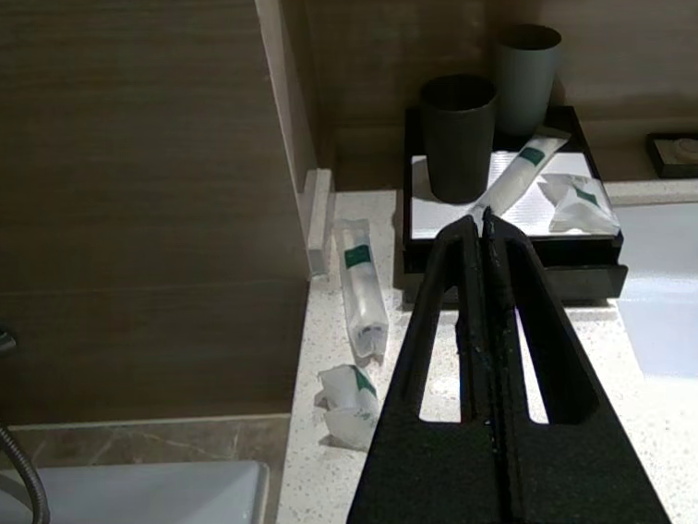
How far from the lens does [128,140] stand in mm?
542

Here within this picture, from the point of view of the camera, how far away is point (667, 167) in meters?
0.707

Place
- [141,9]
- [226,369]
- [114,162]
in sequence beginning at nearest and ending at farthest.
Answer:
[141,9] → [114,162] → [226,369]

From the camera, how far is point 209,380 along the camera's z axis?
2.573ft

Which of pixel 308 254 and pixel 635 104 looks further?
pixel 635 104

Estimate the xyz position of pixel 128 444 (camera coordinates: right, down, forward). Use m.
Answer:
(-0.287, 0.242, 0.835)

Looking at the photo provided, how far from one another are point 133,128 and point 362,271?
25.3 centimetres

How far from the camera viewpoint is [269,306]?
0.680 m

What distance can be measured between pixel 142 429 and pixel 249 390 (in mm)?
170

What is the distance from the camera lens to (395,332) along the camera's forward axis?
584mm

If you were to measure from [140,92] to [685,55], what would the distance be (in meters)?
0.625

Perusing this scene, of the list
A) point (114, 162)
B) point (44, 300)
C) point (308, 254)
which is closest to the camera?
point (114, 162)

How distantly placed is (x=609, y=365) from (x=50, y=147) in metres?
0.531

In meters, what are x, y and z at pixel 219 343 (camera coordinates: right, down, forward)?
(-0.149, 0.096, 0.729)

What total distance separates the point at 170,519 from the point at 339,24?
1.989 ft

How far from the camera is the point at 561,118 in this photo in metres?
0.718

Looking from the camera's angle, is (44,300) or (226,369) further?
(226,369)

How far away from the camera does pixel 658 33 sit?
68.0 centimetres

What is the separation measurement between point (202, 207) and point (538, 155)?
35.4 cm

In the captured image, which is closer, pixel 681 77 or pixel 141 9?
pixel 141 9

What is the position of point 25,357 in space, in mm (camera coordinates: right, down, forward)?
(-380, 114, 766)

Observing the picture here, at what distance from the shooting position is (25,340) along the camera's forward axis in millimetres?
743

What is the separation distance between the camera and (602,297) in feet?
1.841
